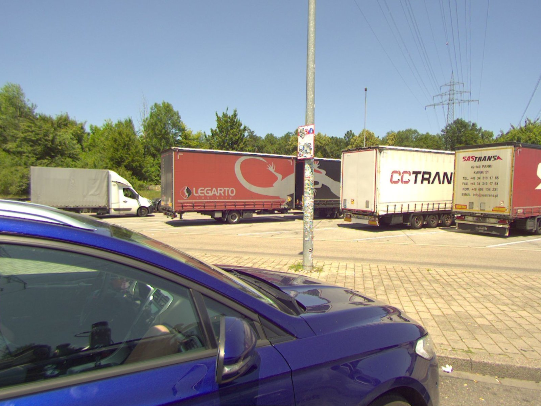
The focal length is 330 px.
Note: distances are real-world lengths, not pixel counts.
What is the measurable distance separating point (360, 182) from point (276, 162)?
5807 mm

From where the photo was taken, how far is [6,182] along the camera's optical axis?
1112 inches

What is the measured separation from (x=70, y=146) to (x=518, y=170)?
142ft

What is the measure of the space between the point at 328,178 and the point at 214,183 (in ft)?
27.3

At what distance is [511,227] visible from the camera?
1756cm

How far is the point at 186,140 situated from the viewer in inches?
1700

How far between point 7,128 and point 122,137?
12895mm

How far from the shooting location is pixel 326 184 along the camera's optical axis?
888 inches

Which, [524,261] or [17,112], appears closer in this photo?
[524,261]

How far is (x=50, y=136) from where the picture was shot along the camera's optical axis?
118 feet

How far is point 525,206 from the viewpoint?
15.4m

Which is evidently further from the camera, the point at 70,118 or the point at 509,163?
the point at 70,118

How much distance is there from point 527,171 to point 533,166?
1.74 feet

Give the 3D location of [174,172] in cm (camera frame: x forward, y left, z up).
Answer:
(1725, 502, 154)

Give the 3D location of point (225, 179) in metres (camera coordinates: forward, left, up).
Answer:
(18.79, 2.59, 1.28)

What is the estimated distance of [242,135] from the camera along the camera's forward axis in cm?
4730

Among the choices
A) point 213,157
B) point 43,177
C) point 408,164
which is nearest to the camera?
point 408,164

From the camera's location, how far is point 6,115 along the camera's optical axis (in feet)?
132

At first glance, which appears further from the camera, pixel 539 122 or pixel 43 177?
pixel 539 122

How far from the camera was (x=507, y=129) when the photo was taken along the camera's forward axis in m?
38.9

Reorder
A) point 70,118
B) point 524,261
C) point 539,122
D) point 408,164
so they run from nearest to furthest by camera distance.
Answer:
point 524,261 < point 408,164 < point 539,122 < point 70,118

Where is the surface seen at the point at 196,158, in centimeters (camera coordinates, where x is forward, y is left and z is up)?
(1784, 398, 230)

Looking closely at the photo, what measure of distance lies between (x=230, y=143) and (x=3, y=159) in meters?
25.1
